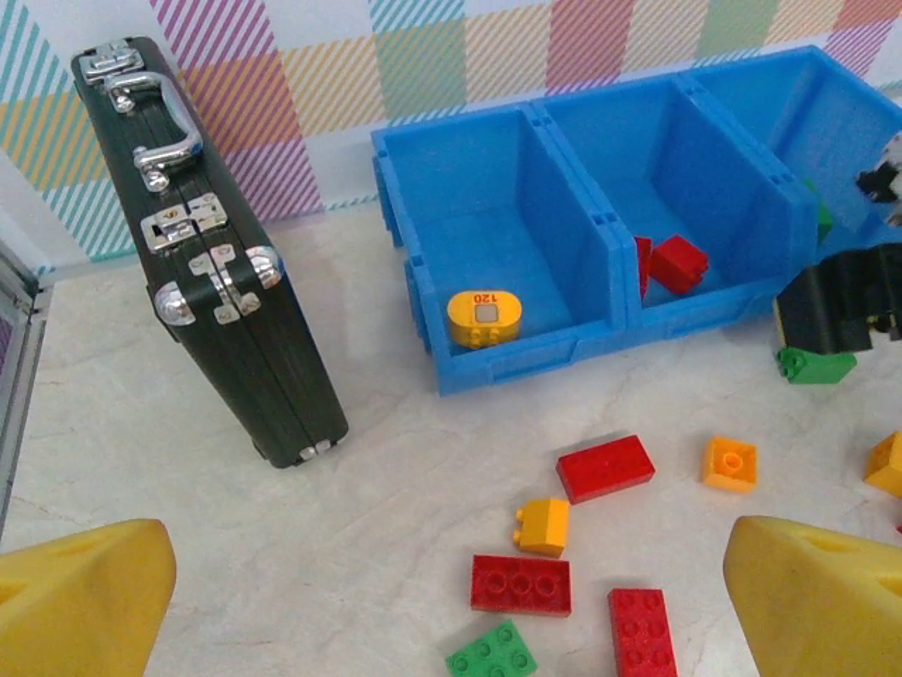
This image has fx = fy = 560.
From the wrist camera's view, if the gripper slides left, is it moving away from or toward the red lego at 509,584?
Answer:
away from
If a spotlight crossed the photo starting at the left edge, would it light the black case at 223,299 after or before lighting the centre?
Answer:
before
